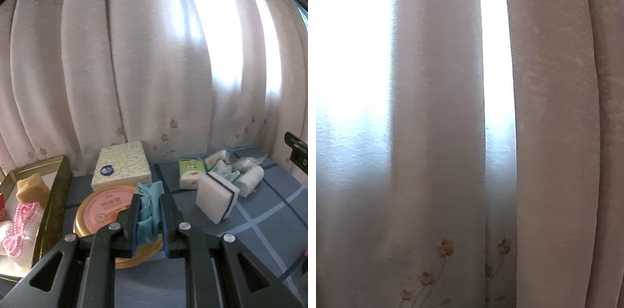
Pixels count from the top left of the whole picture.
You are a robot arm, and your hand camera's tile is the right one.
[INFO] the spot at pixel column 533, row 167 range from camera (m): 0.226
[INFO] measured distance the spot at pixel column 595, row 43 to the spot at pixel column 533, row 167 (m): 0.112
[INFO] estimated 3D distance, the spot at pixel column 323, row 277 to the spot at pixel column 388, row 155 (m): 0.132
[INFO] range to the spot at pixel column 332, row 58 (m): 0.250
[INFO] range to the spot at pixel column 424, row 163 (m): 0.278
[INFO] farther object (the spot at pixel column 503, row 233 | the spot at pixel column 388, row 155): spot at pixel column 503, row 233
